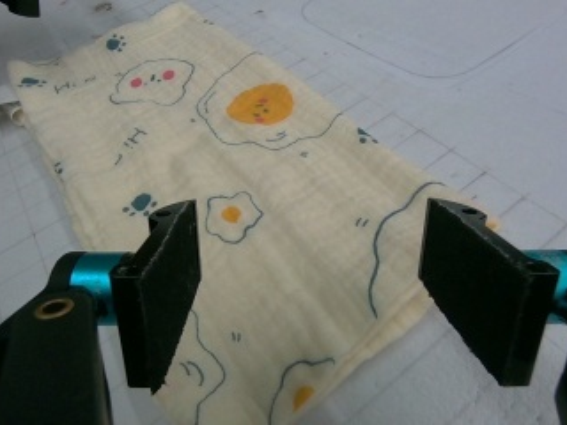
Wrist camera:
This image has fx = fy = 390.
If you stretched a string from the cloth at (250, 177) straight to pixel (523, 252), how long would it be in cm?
about 12.7 cm

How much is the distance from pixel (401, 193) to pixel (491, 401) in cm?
about 8.1 cm

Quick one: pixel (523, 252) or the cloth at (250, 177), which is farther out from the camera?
the cloth at (250, 177)

